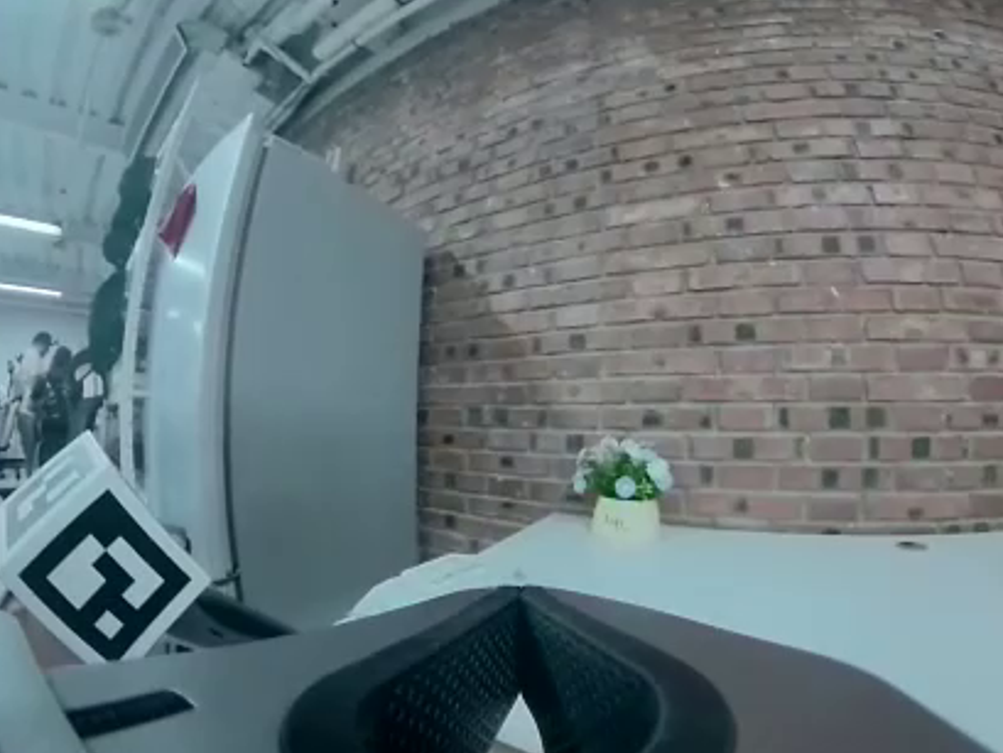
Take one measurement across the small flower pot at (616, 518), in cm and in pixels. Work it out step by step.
Physical span ~ 11.4 cm
Edge pixels: (594, 519), (658, 523)
Apparent span = sqrt((658 - 594)**2 + (523 - 519)**2) = 64 px
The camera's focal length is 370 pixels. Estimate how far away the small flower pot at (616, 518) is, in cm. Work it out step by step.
Depth = focal length * physical span / apparent span = 370 * 11.4 / 64 = 65.9 cm
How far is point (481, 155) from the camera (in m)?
0.926
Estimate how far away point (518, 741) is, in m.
0.208
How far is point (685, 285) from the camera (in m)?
0.716
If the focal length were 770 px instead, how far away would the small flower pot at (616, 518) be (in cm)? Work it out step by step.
Depth = focal length * physical span / apparent span = 770 * 11.4 / 64 = 137.2 cm
